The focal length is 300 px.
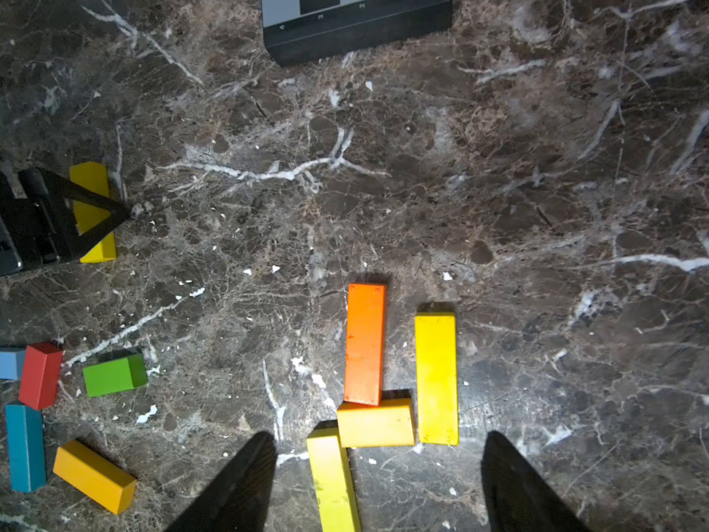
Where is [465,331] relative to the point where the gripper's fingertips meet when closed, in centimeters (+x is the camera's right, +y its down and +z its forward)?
(7.9, -0.5, 13.1)

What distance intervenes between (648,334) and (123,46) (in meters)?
0.511

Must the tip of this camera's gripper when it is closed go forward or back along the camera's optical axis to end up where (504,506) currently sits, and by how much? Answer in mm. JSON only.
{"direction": "back", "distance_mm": 19}

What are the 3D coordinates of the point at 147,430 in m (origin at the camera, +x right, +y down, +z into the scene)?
(-0.209, 0.157, 0.317)

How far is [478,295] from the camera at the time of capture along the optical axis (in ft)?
0.728

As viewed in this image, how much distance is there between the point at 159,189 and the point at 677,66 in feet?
1.394

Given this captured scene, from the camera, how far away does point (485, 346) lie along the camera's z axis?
0.221m

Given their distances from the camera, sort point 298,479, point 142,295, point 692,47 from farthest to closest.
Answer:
point 142,295, point 298,479, point 692,47

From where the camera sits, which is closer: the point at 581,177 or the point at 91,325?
the point at 581,177

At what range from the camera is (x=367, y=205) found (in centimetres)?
24.7

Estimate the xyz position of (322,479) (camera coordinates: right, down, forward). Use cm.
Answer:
(-2.5, 16.4, 24.6)

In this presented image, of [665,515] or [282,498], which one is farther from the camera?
[282,498]

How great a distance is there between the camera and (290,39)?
23.4 cm

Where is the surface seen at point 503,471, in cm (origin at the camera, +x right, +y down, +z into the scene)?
(3.9, 5.0, 7.4)

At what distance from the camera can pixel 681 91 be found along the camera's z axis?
0.184 m

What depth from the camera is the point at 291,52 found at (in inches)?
9.74

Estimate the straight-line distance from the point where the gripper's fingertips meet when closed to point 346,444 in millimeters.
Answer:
167

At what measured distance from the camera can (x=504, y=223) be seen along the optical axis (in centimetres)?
21.6

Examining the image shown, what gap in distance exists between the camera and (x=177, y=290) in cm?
30.3

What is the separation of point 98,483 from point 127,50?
40.6cm

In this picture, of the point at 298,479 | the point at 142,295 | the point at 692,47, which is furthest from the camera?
the point at 142,295

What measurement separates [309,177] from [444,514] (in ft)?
0.920

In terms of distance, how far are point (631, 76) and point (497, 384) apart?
0.222m

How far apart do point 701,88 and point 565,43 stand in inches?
3.50

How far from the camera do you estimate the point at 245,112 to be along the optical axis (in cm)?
27.9

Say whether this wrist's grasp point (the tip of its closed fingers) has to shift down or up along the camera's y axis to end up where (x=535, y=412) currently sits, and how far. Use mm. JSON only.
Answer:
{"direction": "down", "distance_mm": 50}
